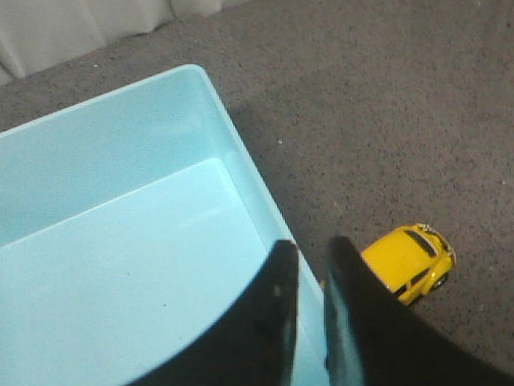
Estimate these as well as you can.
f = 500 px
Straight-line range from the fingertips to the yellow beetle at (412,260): 22.8 centimetres.
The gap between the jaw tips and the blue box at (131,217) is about 32.4 centimetres.
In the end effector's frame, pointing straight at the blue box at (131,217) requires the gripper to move down.
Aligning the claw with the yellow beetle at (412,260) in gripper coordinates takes 7.2 centimetres right and 10.8 centimetres down.
